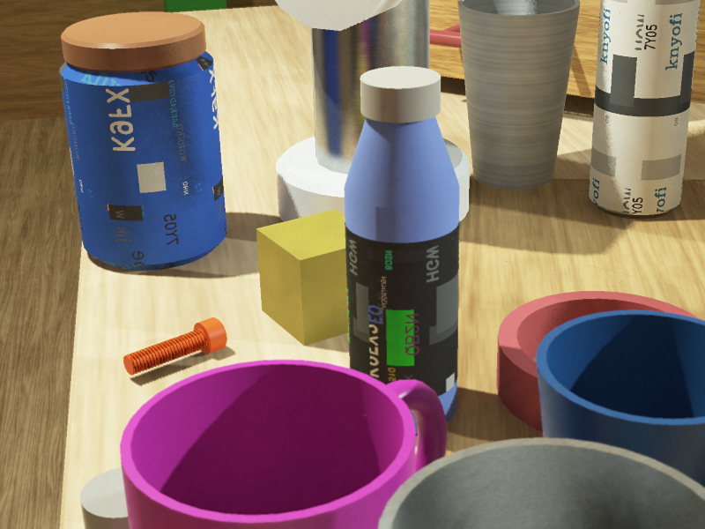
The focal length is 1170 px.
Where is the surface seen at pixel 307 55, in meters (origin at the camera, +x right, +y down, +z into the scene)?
(-0.039, -0.185, 1.034)

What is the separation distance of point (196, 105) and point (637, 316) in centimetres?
30.4

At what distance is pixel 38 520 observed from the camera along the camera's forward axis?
165.4 centimetres

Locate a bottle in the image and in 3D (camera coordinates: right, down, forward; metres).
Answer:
[403, 237], at (0.019, -0.010, 0.438)

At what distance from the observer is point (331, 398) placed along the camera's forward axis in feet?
1.20

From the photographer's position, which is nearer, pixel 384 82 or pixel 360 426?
pixel 360 426

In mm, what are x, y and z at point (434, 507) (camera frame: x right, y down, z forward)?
(20, 59, 284)

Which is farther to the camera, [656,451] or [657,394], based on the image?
[657,394]

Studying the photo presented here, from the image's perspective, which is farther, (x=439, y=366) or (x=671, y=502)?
(x=439, y=366)

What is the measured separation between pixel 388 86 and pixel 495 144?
0.962 feet

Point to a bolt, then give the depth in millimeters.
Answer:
[179, 346], 532 millimeters

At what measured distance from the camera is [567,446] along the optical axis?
29.1 centimetres

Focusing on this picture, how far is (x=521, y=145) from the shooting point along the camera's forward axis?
704 millimetres

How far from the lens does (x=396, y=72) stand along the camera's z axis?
44.1 centimetres

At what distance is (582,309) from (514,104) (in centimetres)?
19.8

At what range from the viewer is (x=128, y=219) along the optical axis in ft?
2.01

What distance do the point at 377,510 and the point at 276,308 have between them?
0.27 metres

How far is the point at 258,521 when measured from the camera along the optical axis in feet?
0.96

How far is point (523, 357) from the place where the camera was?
481 mm
